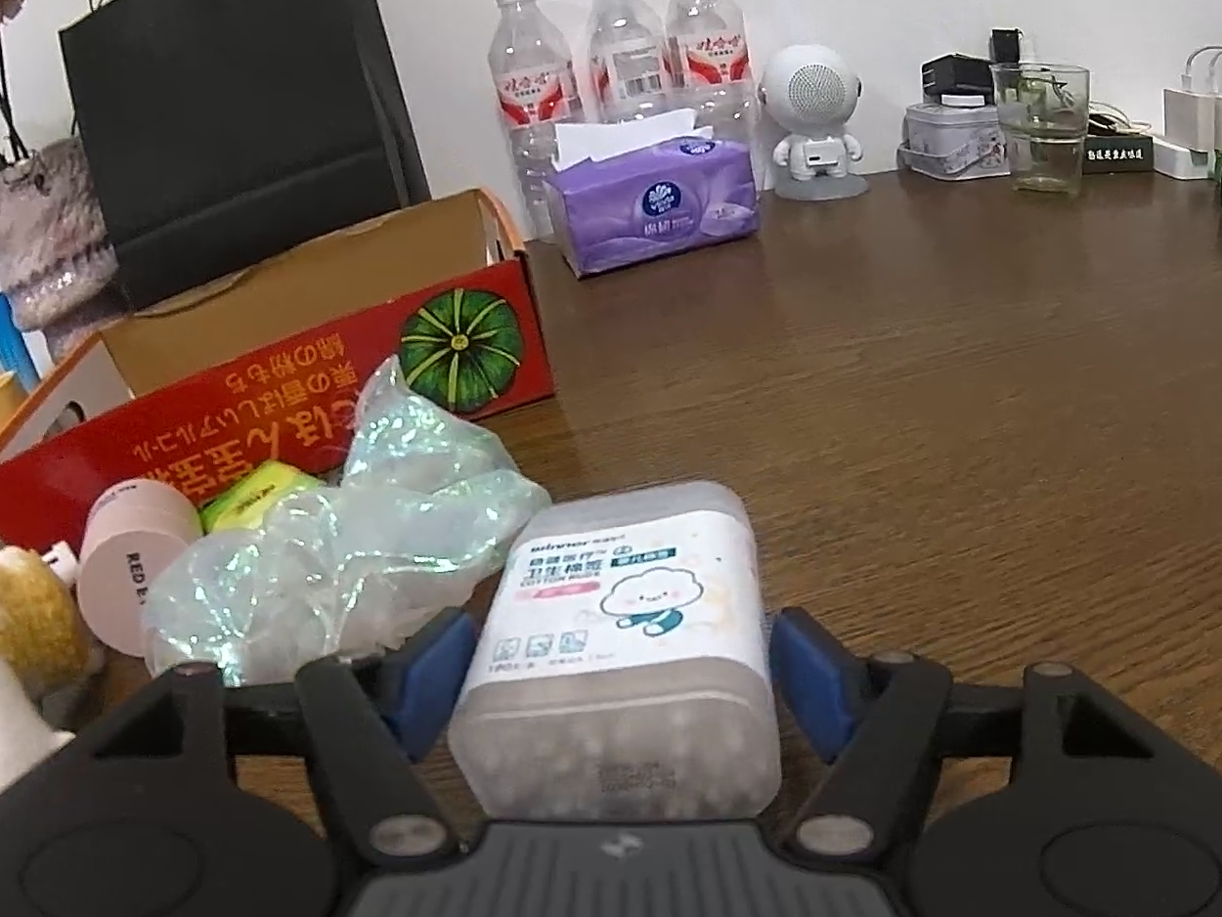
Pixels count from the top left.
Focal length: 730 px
**Question:** Depth reading at the purple tissue pack seen at column 670, row 196? [centimeters]
**Answer:** 47.7

**Question:** Okay, and how long is the purple tissue pack seen at column 670, row 196? [centimeters]
**Answer:** 14.4

